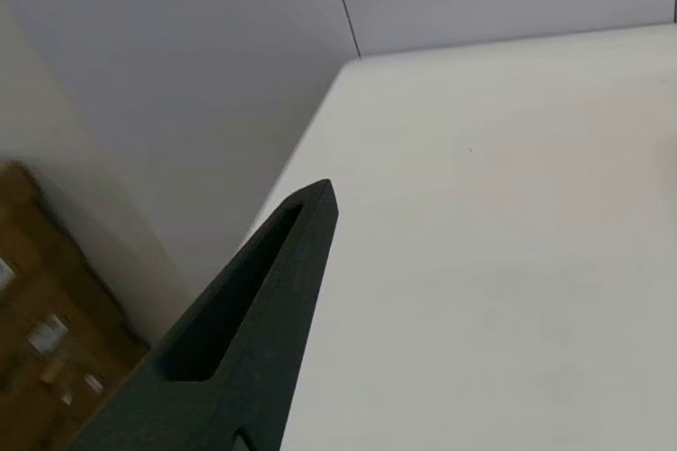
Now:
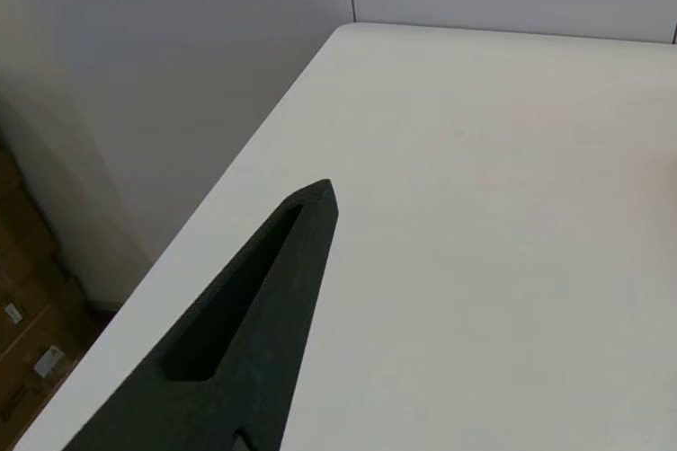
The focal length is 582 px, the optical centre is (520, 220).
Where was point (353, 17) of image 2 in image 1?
[357, 52]
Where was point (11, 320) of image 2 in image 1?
[93, 390]
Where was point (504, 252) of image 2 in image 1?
[528, 259]
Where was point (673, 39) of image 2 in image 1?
[674, 18]
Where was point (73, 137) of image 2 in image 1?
[120, 211]
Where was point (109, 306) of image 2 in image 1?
hidden
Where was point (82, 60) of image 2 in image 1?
[116, 138]
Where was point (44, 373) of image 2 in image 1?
hidden
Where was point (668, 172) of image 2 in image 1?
out of view
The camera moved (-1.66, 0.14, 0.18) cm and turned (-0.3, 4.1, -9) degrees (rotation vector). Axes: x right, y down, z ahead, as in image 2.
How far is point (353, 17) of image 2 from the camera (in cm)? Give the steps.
In image 1: (357, 52)
Lens distortion: small
Without the rotation = (357, 52) rotated by (0.3, -4.1, 9) degrees = (340, 18)
Shift in x = 340 - 353 = -13 px
Pixels from centre = 340 - 520 = -180 px
Depth = (focal length · move right - pixels from centre · move ahead) / shift = (582 · (-1.66) - (-180) · 0.18) / (-13) = (-966.12 - (-32.4)) / (-13) = -933.72 / (-13) = 71.8 cm
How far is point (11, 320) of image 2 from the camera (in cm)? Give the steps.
In image 1: (93, 390)
Lens distortion: too large to triangulate
Estimated depth ≈ 98.6 cm
